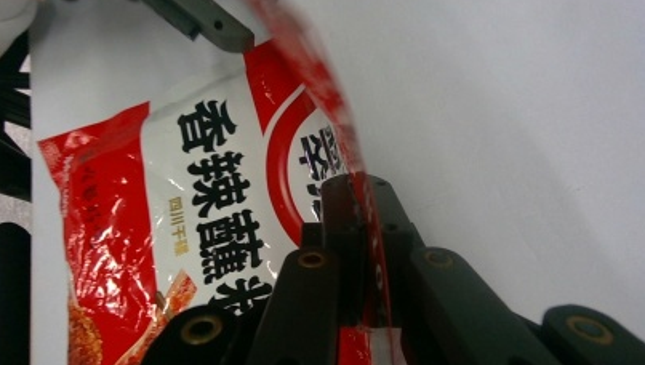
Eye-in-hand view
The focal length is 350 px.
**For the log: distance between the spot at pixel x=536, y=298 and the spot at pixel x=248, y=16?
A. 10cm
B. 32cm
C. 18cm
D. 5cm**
C

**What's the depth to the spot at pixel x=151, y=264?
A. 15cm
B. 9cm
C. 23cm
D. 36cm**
A

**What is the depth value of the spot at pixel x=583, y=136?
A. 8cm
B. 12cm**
B

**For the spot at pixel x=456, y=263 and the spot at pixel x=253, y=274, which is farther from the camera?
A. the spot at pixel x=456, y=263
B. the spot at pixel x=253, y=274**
B

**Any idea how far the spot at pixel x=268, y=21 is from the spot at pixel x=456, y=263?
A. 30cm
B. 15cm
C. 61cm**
B

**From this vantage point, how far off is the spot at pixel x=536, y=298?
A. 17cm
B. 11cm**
B

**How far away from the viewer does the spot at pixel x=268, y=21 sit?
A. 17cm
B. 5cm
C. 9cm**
A

